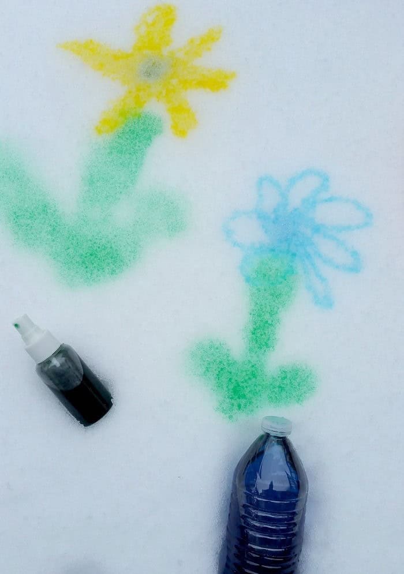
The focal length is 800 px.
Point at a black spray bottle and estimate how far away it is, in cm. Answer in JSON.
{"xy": [64, 374], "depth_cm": 69.8}
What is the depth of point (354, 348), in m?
0.755
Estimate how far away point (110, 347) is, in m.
0.736
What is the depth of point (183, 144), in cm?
74.6
